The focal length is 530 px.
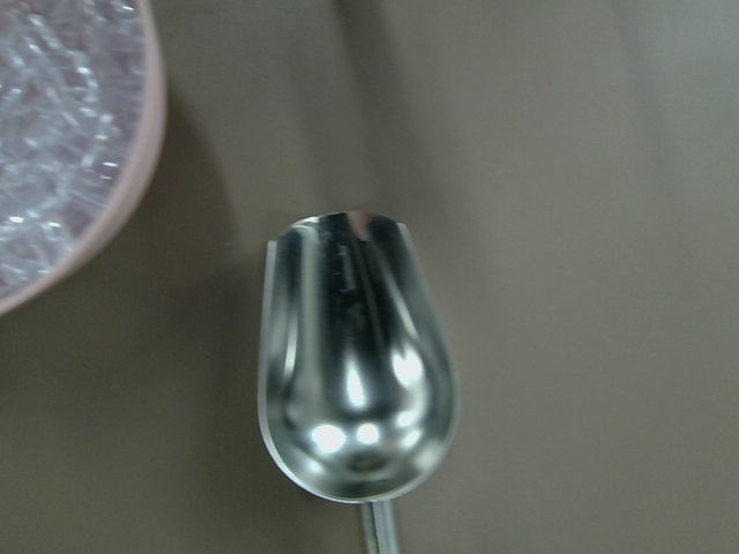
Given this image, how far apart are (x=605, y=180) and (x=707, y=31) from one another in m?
0.112

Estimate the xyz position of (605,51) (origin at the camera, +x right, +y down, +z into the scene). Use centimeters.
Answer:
(14.4, -13.8, 32.7)

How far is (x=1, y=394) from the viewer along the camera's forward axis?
1.040 ft

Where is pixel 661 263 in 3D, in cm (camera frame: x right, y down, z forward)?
(18.1, -0.7, 33.3)

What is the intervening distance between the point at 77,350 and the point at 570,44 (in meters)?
0.350

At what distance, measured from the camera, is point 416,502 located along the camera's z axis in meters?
0.328

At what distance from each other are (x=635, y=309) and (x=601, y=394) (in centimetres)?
5.7

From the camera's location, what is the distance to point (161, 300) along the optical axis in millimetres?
318

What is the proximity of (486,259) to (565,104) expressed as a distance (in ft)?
0.349

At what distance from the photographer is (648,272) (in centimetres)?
33.3

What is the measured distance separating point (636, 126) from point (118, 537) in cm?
40.4

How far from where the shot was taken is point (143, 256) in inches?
12.50

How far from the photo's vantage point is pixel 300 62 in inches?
12.59

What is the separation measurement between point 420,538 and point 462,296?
0.152m

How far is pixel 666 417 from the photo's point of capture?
0.336 m

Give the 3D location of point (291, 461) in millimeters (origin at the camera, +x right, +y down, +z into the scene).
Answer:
(-44, 104, 299)

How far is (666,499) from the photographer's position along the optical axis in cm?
33.8

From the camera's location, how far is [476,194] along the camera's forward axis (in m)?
0.327
